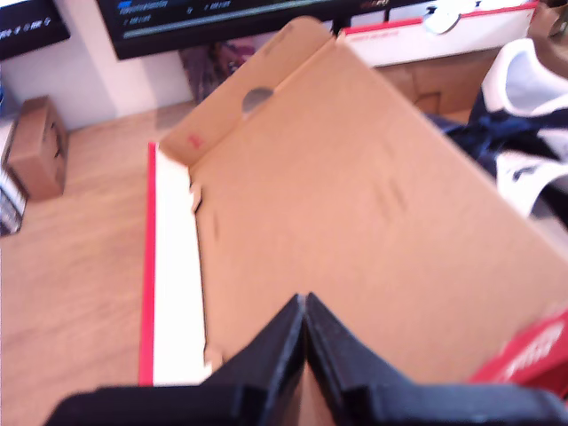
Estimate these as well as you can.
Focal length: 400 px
1. From the surface at (29,268), how far is the surface at (552,311)? Use cm.
39.9
2. From the camera, how far is the small brown box? Use cm. (Use skip if it's out of view.)
42.4
